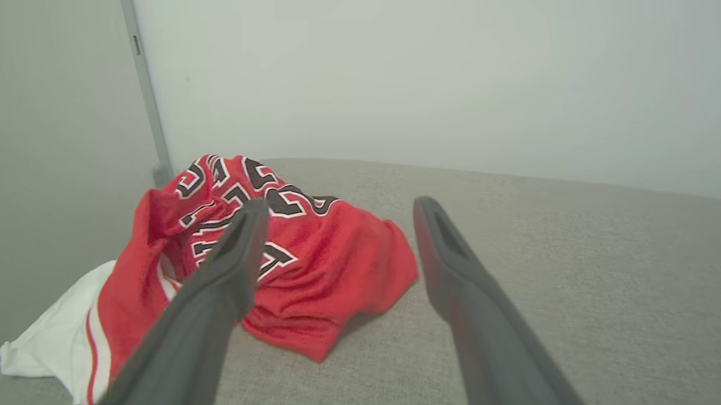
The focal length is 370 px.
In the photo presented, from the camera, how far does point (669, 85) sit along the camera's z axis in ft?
1.818

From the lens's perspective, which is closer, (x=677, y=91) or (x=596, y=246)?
(x=596, y=246)

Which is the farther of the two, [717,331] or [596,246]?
[596,246]

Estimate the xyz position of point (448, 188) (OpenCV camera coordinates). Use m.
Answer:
(0.108, -0.018, 0.461)

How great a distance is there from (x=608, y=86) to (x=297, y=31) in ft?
1.739

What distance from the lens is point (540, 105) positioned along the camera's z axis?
0.612 m

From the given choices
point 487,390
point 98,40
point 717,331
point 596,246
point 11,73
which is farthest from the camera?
point 98,40

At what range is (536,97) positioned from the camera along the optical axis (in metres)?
0.608

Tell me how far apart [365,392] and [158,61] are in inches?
31.00

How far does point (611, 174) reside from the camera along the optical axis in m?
0.638

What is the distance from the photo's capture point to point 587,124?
608 millimetres

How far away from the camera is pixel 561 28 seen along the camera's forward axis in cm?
55.3

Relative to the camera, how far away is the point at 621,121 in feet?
1.952

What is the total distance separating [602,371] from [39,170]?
30.71 inches

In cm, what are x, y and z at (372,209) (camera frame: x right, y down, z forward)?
(1.2, 0.8, 41.2)

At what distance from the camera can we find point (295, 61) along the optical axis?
0.679 m

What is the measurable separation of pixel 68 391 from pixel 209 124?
641 millimetres

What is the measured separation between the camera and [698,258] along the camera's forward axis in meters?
0.332

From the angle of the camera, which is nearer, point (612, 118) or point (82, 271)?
point (612, 118)

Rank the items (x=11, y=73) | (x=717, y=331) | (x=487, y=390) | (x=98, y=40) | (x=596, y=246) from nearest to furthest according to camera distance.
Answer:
(x=487, y=390)
(x=717, y=331)
(x=596, y=246)
(x=11, y=73)
(x=98, y=40)

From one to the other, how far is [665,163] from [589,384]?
55.4 cm

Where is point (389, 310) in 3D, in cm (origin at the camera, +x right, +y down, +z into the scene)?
(2.1, 8.2, 28.5)

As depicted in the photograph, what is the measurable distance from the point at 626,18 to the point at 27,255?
1.012 m
